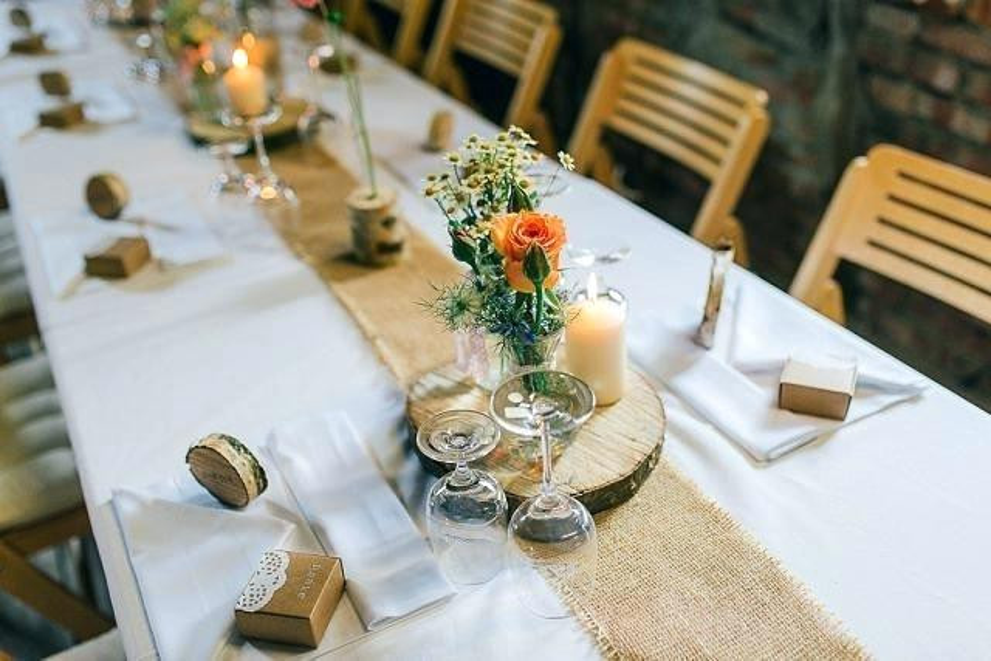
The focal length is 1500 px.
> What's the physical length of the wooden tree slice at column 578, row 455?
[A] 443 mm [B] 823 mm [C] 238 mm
C
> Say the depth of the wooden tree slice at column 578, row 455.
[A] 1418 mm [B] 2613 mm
A
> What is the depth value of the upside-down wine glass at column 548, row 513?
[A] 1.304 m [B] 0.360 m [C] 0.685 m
A
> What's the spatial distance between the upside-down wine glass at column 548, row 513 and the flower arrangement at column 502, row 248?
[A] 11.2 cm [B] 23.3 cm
B
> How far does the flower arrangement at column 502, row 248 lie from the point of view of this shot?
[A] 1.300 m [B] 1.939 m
A
